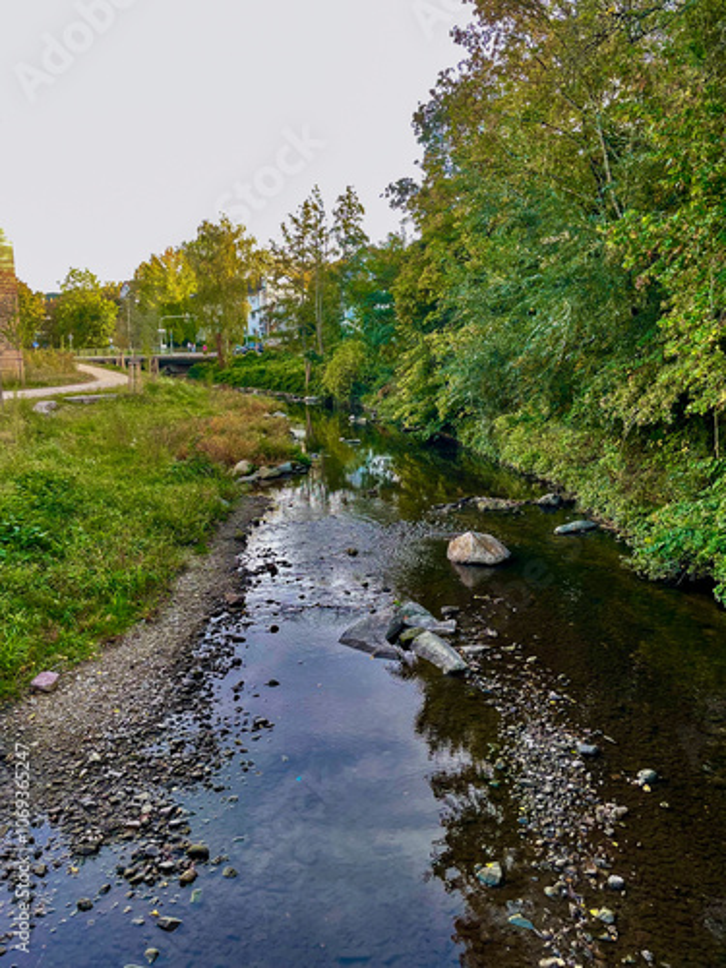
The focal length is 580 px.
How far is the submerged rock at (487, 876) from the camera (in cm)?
529.3
